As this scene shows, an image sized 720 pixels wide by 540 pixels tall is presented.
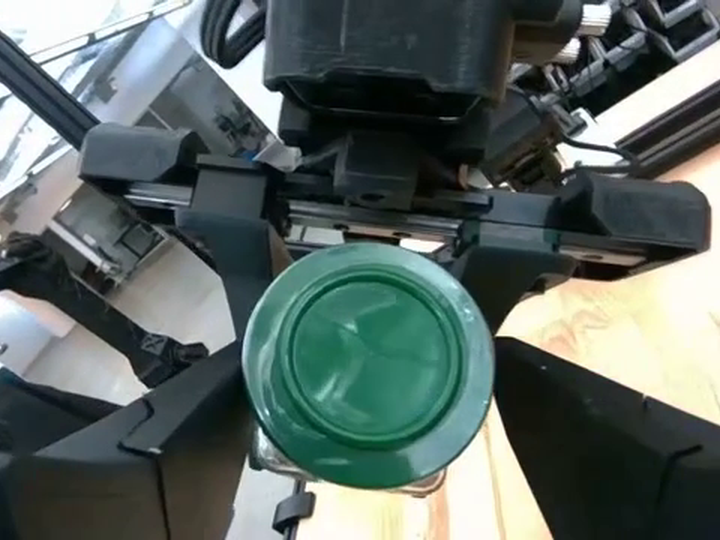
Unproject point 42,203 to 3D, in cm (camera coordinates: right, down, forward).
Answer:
(-301.7, -63.6, 437.4)

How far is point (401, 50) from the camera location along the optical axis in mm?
89

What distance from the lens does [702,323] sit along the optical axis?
0.375 metres

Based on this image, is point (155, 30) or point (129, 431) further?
point (155, 30)

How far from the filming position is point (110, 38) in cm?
403.2

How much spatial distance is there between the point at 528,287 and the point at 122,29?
4.919 metres

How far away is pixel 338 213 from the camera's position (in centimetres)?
15.5

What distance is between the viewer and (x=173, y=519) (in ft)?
0.195

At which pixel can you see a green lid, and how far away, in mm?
[366,365], 81 mm

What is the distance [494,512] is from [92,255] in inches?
197.80

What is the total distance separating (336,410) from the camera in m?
0.079

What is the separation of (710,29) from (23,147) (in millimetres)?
4855

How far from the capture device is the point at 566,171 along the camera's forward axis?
0.542 meters

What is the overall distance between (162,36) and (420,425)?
16.611ft

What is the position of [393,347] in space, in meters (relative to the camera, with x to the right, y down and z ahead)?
(0.005, 0.013, 0.082)

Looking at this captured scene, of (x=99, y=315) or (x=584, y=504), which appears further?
(x=99, y=315)

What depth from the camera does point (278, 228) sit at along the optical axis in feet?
0.507

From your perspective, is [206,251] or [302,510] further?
[302,510]
